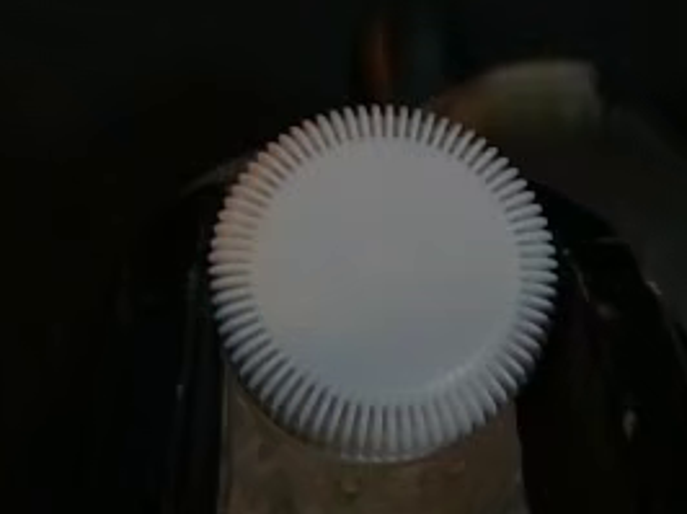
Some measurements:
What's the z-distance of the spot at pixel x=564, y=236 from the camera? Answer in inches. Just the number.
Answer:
3.6
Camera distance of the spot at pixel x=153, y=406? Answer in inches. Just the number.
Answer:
3.2
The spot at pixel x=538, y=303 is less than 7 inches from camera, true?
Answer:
Yes
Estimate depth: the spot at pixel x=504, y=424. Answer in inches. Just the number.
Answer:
3.8
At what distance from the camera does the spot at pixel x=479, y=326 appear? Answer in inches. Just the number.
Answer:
3.3
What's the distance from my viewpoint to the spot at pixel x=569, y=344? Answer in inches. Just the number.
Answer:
3.5
